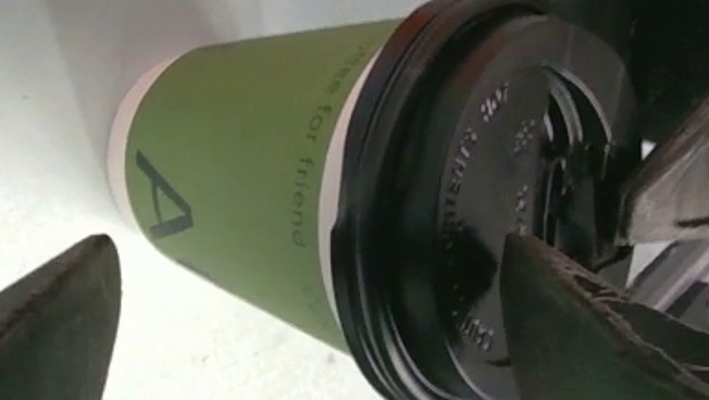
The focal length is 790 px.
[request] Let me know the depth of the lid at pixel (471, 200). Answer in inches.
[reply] 5.5 inches.
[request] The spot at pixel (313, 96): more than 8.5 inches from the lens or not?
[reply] Nope.
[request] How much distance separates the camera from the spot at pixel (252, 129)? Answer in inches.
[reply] 6.3 inches.
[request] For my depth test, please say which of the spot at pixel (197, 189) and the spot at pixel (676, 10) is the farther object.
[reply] The spot at pixel (676, 10).
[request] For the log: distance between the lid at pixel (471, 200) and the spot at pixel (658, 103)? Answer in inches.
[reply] 5.5 inches.
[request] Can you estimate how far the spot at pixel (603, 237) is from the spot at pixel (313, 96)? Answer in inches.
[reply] 3.0 inches.
